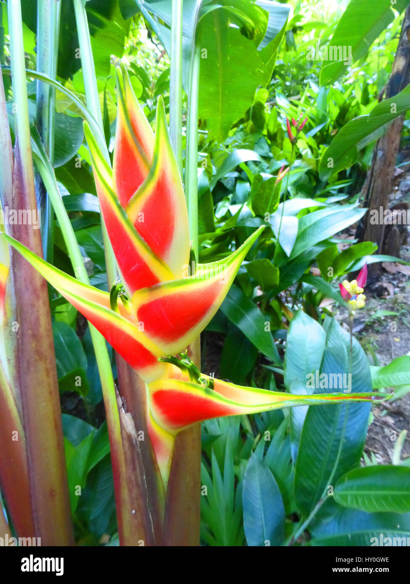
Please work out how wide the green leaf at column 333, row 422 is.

Approximately 83 mm

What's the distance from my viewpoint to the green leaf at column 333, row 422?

Approximately 562 mm

